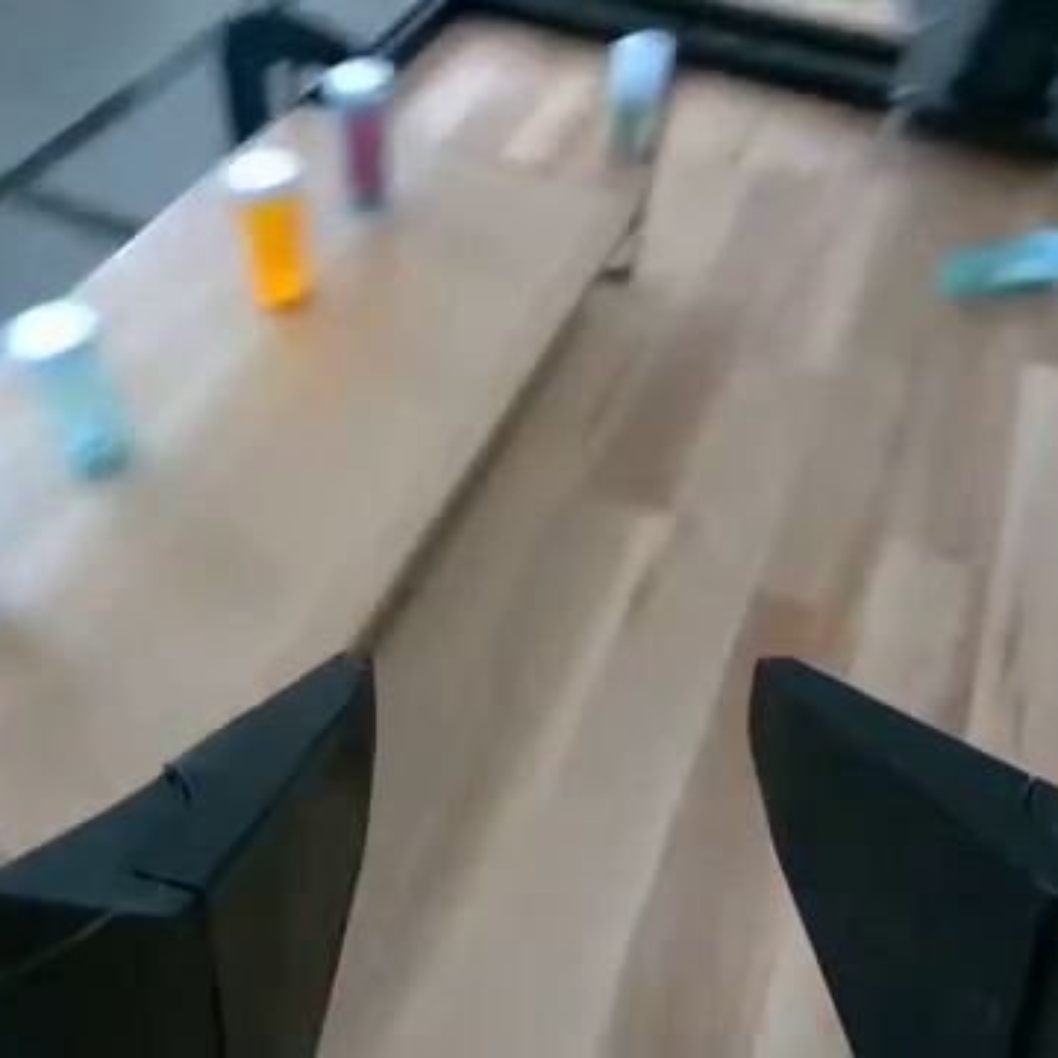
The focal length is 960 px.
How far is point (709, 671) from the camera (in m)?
0.356
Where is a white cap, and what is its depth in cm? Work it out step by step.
Location: (263, 171)
Edge pixels: (224, 173), (301, 173)
Size in pixels = 301 - 224 = 77 px
True size: about 2.9 cm
Distance from the camera = focal length * true size / size in pixels = 960 * 2.9 / 77 = 36.2 cm
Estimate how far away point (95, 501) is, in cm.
33.7
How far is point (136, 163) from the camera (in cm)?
203.9
